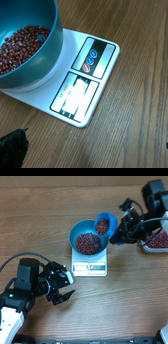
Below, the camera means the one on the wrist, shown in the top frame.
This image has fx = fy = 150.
### gripper pushed 9 centimetres where it points... still short of the scale near 101,74? (yes/no)
Yes

### Hey, is the glare-washed display near 76,95 within 30 centimetres of your fingertips right now? (yes/no)
Yes

